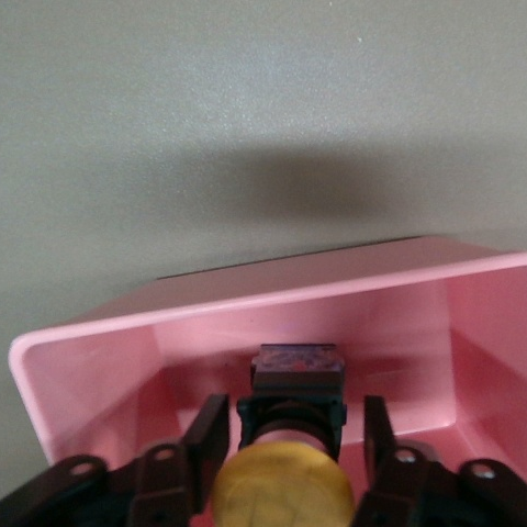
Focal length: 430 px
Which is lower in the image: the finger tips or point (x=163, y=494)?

Point (x=163, y=494)

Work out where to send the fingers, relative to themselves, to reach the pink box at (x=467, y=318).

Right 6.9cm, up 3.6cm, forward 1.4cm

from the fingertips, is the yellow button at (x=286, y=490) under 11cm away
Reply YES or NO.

YES

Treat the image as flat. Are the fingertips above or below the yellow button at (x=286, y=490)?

Above

